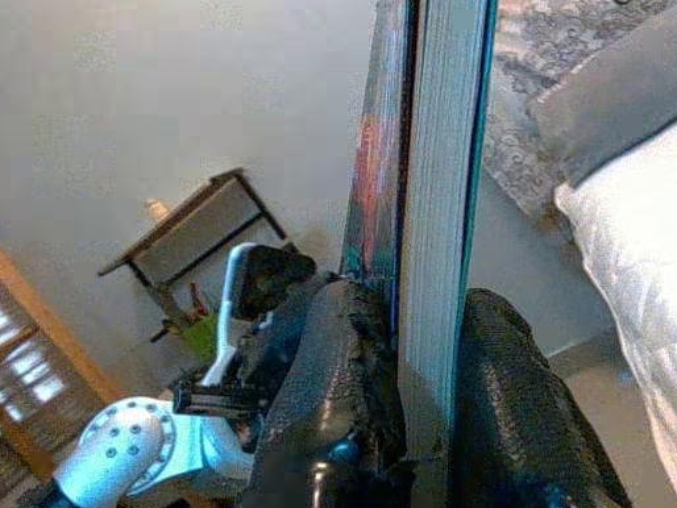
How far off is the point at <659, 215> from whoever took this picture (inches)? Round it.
About 31 in.
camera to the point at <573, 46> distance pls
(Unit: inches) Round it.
48 in, roughly.
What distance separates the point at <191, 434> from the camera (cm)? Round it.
I'd estimate 32 cm.
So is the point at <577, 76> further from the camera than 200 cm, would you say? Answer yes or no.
no
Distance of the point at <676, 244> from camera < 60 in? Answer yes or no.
yes
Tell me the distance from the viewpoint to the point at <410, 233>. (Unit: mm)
The camera is 69 mm from the point at <410, 233>.
